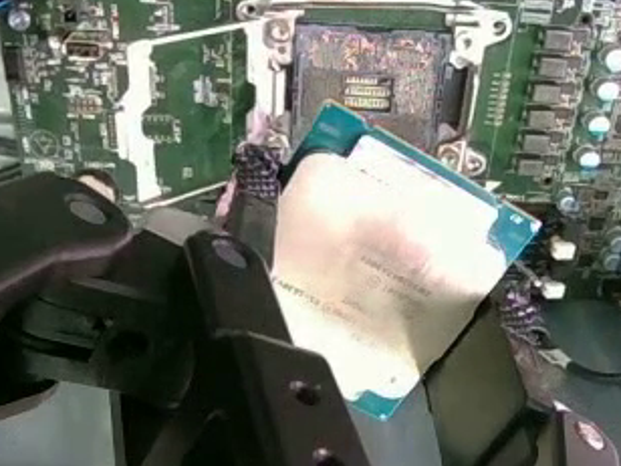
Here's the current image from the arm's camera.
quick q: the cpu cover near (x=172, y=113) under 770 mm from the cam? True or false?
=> true
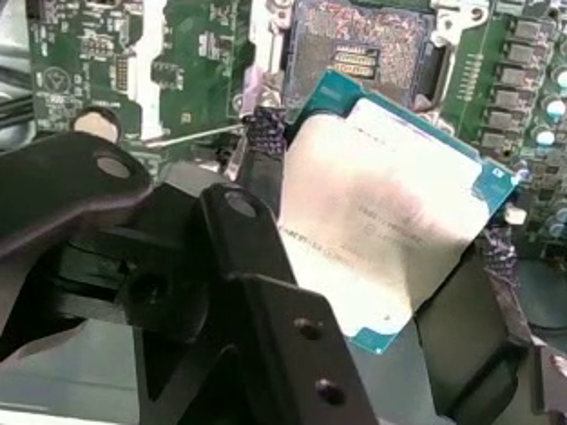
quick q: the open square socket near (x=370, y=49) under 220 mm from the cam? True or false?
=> false
